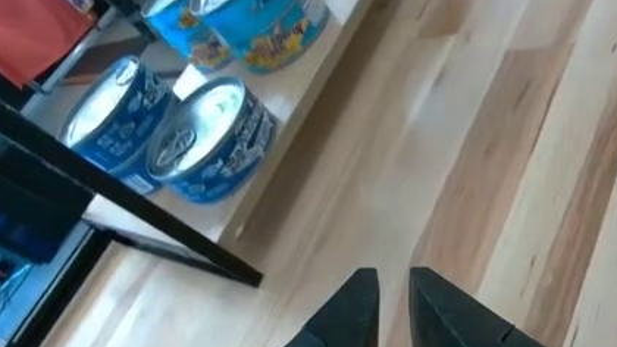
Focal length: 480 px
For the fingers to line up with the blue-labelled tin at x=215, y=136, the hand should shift 0.10 m left.
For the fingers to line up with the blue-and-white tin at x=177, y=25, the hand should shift 0.16 m left.
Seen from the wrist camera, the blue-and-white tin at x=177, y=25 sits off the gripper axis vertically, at 0.06 m up.
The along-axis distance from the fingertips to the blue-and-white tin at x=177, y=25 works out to 0.32 m.
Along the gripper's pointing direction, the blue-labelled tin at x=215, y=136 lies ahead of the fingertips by 0.19 m.
